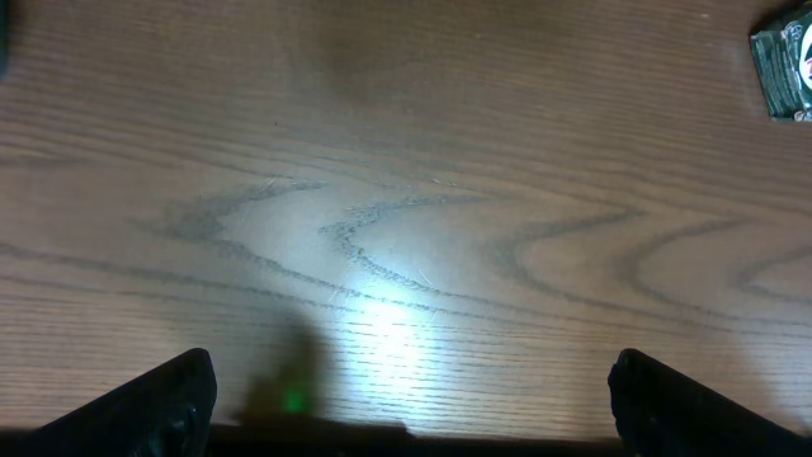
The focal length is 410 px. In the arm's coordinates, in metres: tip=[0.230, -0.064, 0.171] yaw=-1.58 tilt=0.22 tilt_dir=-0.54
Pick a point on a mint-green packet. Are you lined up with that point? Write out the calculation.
Mint-green packet: pixel (782, 42)
Going straight down, the gripper lands at: (375, 208)
Offset right in the picture ~ 0.245 m
Offset up in the picture ~ 0.105 m
Picture right, in the arm's axes = (cos(yaw), sin(yaw)) = (cos(-1.58), sin(-1.58)) = (-0.009, -1.000)
Picture up, in the arm's axes = (-sin(yaw), cos(yaw)) = (1.000, -0.009)
Move = offset right * picture right + offset up * picture up = 0.245 * (-0.009, -1.000) + 0.105 * (1.000, -0.009) = (0.103, -0.246) m
Target = tip + move = (0.230, -0.064) + (0.103, -0.246) = (0.333, -0.310) m
Distance to move = sqrt(0.103**2 + (-0.246)**2) = 0.267 m
Lined up (within 0.02 m)? 0.267 >= 0.02, so no
